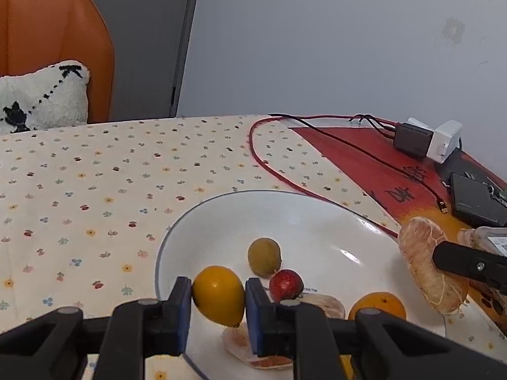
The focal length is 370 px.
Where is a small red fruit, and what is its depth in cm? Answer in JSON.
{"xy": [286, 284], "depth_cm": 24.4}
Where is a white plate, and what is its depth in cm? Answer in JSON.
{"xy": [329, 218], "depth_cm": 30.8}
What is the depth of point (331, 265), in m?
0.292
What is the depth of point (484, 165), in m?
0.691
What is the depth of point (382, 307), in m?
0.217
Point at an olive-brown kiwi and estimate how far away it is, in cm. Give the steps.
Pixel: (264, 256)
Edge pixels: (262, 237), (266, 278)
Size in the image = sqrt((266 - 262)^2 + (278 - 237)^2) = 41 px
Real size ≈ 3.1 cm
Depth = focal length * real size / size in the image = 370 * 3.1 / 41 = 28.0 cm
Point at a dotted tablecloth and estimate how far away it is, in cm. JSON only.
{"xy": [2, 206], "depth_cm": 28.4}
